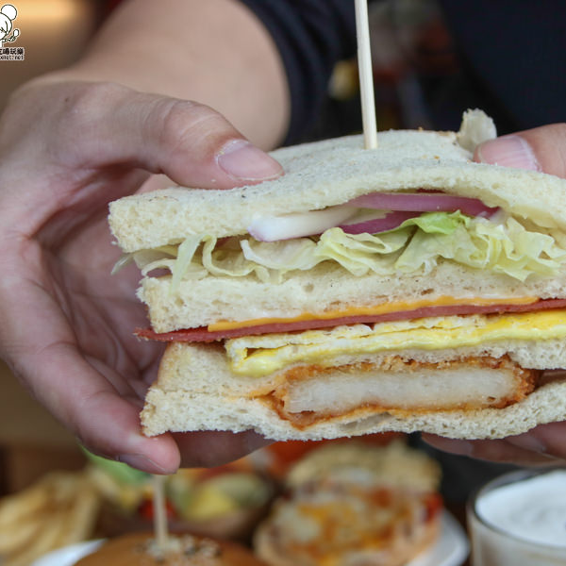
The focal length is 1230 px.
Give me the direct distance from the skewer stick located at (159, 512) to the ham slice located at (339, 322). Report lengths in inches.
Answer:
4.2 in.
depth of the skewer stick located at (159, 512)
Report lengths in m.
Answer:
0.351 m.
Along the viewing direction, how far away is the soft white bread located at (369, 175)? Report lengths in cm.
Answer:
26.7 cm.
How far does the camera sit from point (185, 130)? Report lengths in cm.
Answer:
28.4 cm.
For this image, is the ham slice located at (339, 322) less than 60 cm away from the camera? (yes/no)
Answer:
Yes.
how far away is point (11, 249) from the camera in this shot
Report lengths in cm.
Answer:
31.5 cm.
